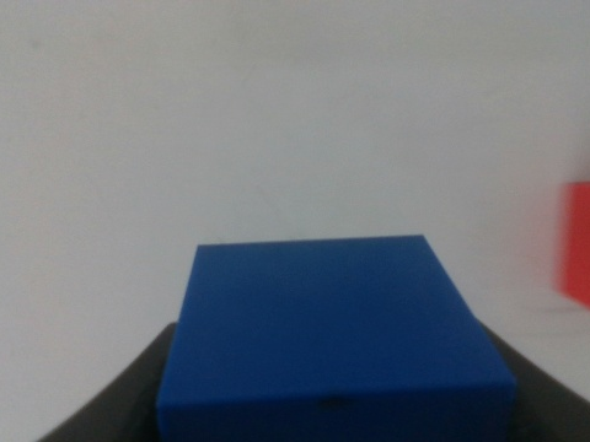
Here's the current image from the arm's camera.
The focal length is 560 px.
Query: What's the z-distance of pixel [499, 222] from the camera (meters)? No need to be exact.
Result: 0.24 m
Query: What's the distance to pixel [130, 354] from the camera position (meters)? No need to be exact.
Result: 0.24 m
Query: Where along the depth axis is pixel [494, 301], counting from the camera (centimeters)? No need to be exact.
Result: 25 cm
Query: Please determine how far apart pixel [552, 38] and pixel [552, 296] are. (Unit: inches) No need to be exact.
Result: 4 in
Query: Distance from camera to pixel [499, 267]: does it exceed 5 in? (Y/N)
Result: Y
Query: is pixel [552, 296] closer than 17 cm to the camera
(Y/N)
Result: N
